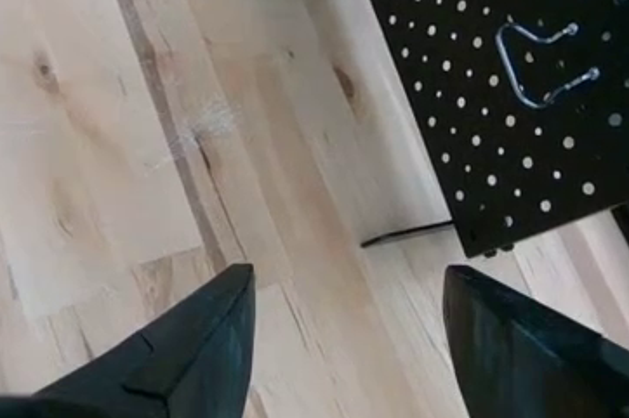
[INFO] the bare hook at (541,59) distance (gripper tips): 23.4 cm.
